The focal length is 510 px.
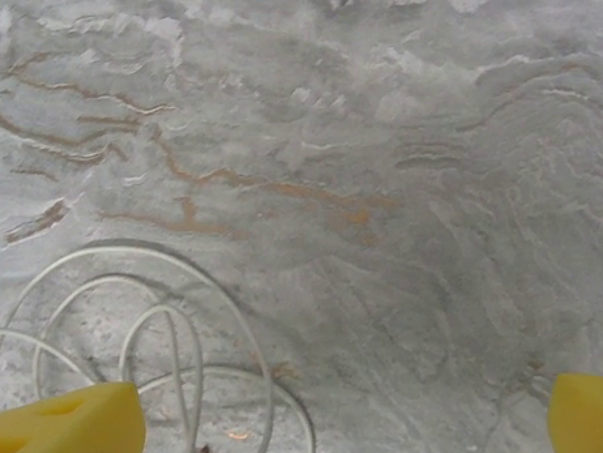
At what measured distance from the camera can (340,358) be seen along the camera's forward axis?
0.461 feet

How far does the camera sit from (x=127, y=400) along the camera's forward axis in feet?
0.305

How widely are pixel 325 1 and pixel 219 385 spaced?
11.6 cm

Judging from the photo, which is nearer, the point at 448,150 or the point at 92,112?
the point at 448,150

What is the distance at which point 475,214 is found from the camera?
133 mm

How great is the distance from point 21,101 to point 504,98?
0.153 m

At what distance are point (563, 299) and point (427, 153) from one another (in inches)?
2.05

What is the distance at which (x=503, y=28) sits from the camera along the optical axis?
13.4 cm

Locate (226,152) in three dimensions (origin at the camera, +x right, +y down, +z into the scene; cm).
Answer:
(-2.2, -2.2, 15.3)

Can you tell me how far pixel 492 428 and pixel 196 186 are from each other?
4.18 inches

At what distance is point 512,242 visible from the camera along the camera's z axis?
13.0cm

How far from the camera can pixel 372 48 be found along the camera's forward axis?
143 mm

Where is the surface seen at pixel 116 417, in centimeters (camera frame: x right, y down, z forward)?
(-3.1, 3.2, 8.9)

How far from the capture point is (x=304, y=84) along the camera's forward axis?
0.148 meters

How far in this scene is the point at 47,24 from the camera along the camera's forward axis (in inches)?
6.80

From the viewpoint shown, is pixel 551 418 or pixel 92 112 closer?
pixel 551 418

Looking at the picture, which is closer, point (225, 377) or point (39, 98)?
point (225, 377)

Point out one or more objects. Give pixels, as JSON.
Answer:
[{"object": "pale cream cable", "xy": [155, 374]}]
